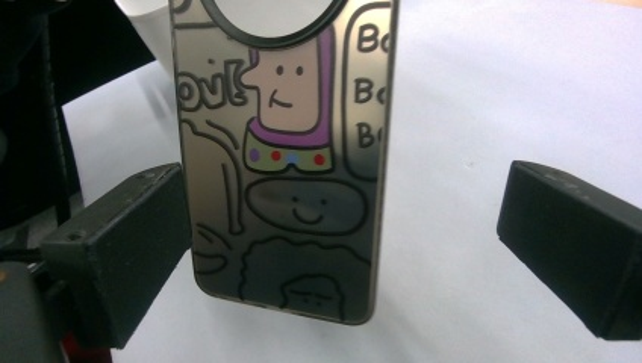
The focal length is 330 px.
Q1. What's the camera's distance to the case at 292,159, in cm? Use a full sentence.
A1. Looking through the camera, the case at 292,159 is about 11.1 cm away.

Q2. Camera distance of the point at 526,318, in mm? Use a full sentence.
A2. The range from the camera to the point at 526,318 is 155 mm.

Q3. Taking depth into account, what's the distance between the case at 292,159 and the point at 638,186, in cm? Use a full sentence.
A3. The actual distance between the case at 292,159 and the point at 638,186 is close to 20.6 cm.

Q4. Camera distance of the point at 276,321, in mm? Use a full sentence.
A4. Seen from the camera, the point at 276,321 lies at a depth of 179 mm.

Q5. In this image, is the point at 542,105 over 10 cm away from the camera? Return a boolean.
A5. True

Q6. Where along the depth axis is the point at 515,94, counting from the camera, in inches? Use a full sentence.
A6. Along the camera's viewing axis, the point at 515,94 is 10.2 in out.

